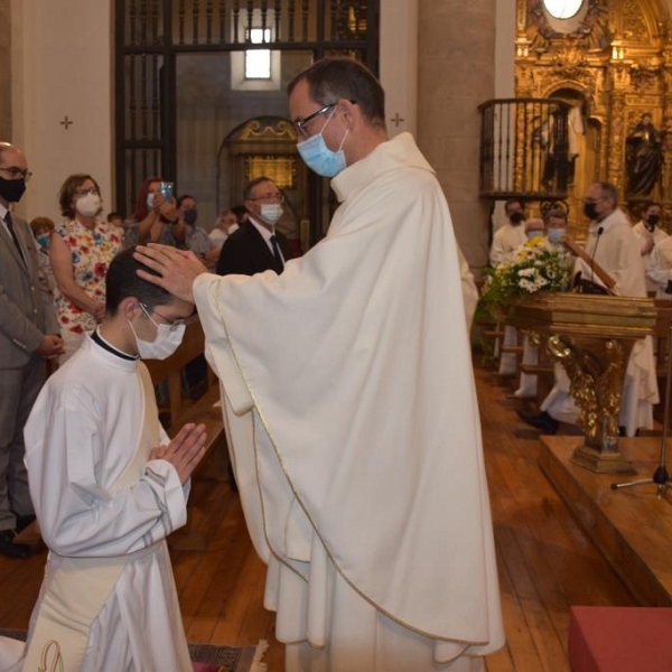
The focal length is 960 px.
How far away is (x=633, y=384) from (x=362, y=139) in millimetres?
4863

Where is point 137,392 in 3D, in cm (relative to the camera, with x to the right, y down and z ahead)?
(-52, 15, 251)

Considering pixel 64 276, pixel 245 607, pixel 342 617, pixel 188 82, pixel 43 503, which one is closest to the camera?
pixel 43 503

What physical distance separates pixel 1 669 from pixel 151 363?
1916mm

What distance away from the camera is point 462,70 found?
1073cm

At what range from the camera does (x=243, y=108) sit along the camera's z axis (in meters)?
17.5

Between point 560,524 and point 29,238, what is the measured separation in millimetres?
3239

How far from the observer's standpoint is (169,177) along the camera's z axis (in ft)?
36.8

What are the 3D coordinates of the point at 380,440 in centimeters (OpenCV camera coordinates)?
(12, 28, 259)

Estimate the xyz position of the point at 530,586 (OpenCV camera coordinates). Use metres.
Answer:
(0.90, 1.16, 4.43)

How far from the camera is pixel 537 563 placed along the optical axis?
186 inches

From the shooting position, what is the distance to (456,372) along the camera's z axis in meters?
2.64

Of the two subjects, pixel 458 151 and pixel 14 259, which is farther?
pixel 458 151

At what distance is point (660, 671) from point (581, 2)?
17.0 meters

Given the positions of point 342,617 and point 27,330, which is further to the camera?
point 27,330

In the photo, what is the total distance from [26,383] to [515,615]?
265cm

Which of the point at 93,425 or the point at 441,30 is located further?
the point at 441,30

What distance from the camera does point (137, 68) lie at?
1365 cm

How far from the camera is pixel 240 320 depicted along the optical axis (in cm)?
266

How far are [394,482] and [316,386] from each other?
34 cm

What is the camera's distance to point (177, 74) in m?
17.2

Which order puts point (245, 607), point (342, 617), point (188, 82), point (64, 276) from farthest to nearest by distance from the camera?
point (188, 82) → point (64, 276) → point (245, 607) → point (342, 617)

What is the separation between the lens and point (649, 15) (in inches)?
705
